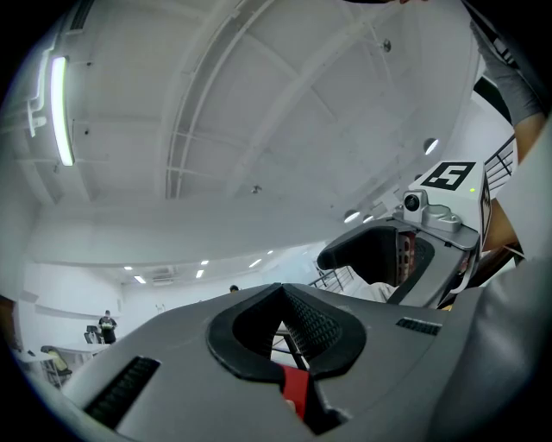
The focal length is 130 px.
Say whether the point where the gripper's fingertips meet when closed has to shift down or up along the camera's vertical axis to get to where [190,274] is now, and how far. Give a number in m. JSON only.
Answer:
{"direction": "down", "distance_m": 2.862}

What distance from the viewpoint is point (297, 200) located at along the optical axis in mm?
4674

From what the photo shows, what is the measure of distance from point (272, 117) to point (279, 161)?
1.12 meters

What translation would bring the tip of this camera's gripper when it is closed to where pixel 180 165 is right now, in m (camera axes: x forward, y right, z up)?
(1.741, -1.704, 1.006)

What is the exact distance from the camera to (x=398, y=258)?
0.12 metres

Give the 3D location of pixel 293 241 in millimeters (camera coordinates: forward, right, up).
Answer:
(4037, 477, -667)

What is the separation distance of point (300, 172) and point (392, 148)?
394.8 centimetres

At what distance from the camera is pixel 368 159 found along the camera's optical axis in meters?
3.92

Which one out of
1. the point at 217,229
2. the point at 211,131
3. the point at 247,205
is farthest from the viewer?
the point at 247,205

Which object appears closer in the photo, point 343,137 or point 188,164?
point 188,164

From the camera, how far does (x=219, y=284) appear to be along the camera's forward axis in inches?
262.54

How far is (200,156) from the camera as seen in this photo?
6.816ft

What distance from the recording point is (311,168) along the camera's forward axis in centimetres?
362.7

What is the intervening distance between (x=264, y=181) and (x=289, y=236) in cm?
181.6

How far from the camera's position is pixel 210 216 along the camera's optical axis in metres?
2.77

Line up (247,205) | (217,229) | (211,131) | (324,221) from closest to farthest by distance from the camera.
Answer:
1. (211,131)
2. (217,229)
3. (247,205)
4. (324,221)

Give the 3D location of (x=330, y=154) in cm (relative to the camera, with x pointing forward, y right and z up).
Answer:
(337.6, 150.6, 190.7)

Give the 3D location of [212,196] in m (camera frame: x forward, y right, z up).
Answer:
(3.008, -1.637, 0.591)

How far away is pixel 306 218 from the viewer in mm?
5011

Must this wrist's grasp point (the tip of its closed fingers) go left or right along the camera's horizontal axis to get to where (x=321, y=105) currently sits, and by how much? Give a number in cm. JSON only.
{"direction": "right", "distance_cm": 89.1}

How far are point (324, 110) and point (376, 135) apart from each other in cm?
230.1

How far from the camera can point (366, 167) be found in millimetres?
4265

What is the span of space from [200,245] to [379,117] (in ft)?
18.45

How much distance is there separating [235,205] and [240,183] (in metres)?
0.61

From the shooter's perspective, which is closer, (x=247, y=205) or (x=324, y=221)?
(x=247, y=205)

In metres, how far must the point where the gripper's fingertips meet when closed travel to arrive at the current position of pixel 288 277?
7.41

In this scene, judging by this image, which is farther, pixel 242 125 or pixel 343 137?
pixel 343 137
